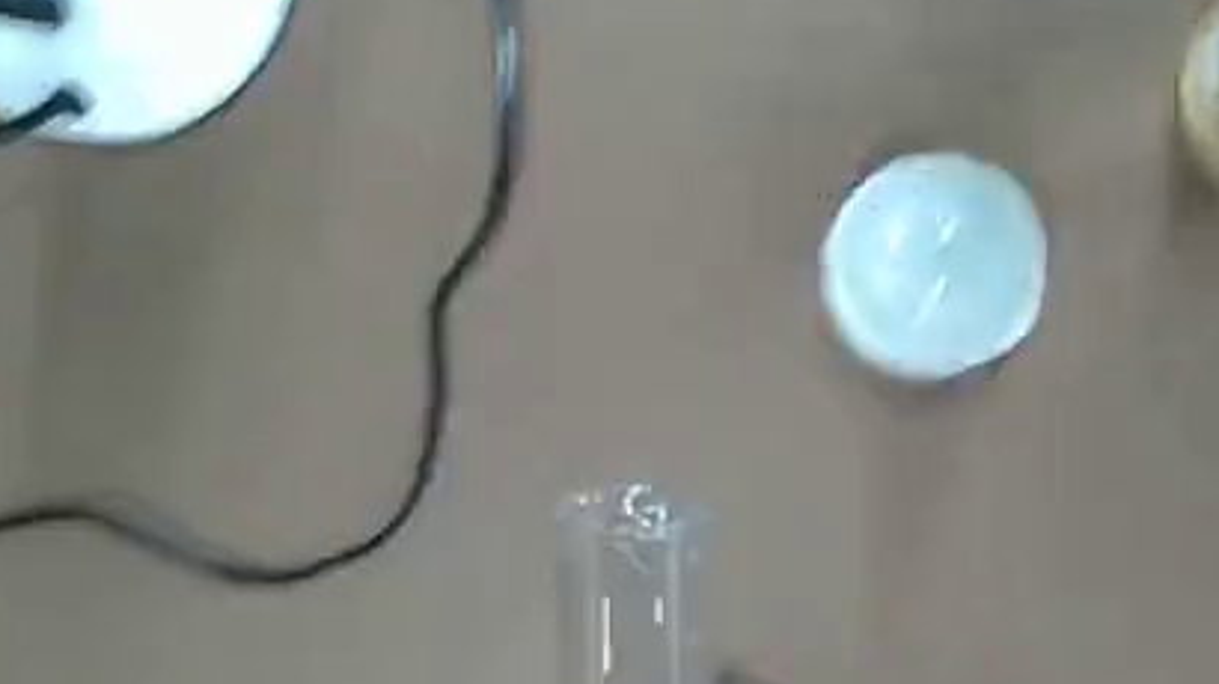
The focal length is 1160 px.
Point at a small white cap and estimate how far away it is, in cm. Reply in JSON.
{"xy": [932, 269], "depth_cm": 36.0}
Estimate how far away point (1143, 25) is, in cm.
36.1
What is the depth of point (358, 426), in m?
0.407
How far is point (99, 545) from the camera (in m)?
0.424
